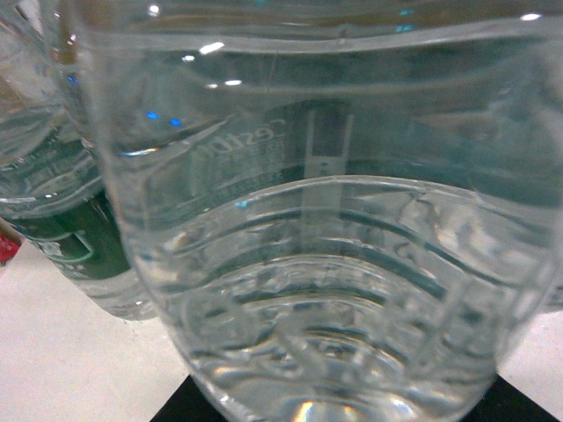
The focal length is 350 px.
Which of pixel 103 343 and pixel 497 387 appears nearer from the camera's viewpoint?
pixel 497 387

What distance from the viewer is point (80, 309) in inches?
9.90

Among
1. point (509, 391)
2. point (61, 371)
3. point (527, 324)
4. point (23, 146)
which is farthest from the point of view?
point (61, 371)

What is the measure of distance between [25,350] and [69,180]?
0.537ft

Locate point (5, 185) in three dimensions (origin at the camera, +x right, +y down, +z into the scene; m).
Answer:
(-0.113, -0.013, 0.140)

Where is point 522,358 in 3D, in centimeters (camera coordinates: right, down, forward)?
(13.2, 7.9, 19.7)

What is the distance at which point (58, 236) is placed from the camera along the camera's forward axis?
16.0cm

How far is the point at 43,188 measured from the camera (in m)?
0.144

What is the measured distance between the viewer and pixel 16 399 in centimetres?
21.6

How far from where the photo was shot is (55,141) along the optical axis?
0.448 ft

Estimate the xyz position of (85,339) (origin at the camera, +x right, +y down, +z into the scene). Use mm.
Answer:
(-137, 82, 236)

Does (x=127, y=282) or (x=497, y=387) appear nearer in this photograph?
(x=497, y=387)

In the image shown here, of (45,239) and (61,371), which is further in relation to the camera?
(61,371)

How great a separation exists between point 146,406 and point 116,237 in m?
0.104

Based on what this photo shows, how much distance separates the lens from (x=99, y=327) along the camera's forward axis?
241 mm

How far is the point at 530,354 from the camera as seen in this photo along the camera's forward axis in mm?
198

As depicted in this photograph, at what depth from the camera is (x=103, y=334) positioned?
23.7 cm

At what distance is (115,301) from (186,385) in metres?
0.161

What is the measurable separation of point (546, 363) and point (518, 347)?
24 millimetres

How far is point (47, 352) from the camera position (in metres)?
0.233

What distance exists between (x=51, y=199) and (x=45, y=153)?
0.021m

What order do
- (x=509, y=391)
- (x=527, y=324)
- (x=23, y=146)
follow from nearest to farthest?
(x=509, y=391) → (x=23, y=146) → (x=527, y=324)

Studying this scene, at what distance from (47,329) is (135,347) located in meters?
0.071
